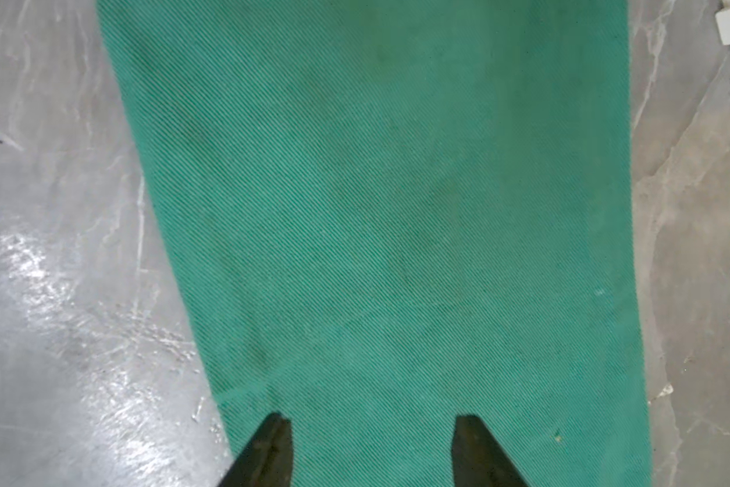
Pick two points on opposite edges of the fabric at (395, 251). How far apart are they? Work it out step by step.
True size ≈ 23.6 cm
Edge pixels: (176, 275), (631, 226)
Size in pixels = √((631 − 176)² + (275 − 226)²) = 458 px
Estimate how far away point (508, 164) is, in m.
0.196
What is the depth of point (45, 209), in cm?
14.9
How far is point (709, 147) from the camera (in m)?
0.229
